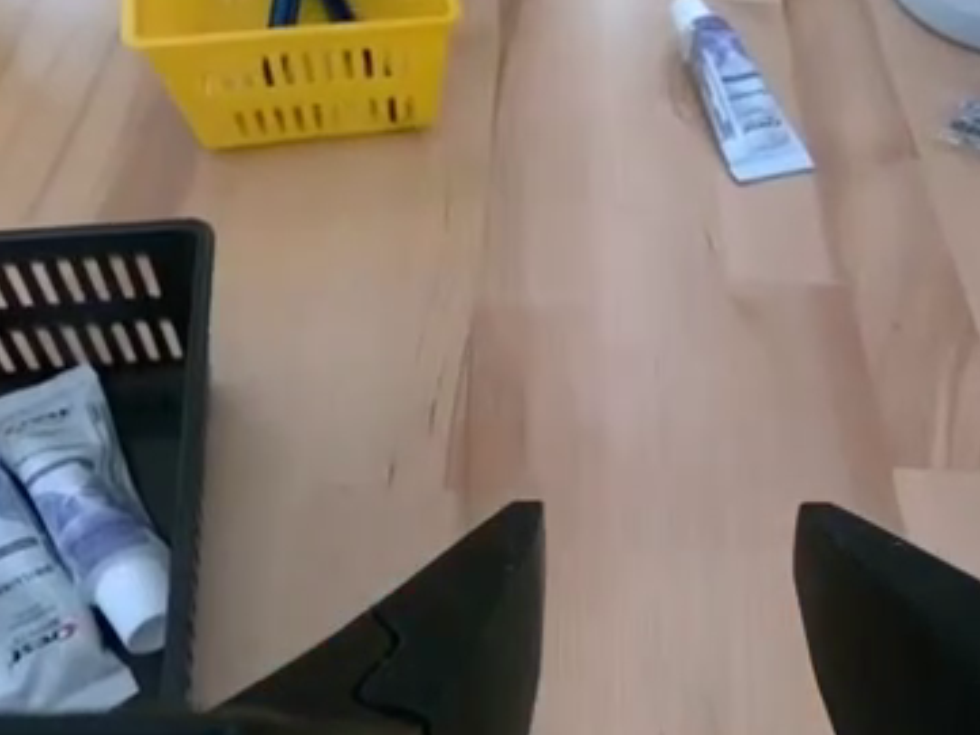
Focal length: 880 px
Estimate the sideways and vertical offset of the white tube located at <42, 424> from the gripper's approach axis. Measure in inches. Move the gripper 6.6 inches to the left and 1.4 inches down.
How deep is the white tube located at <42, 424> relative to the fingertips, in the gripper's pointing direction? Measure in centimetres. 13.1 centimetres in the pointing direction.
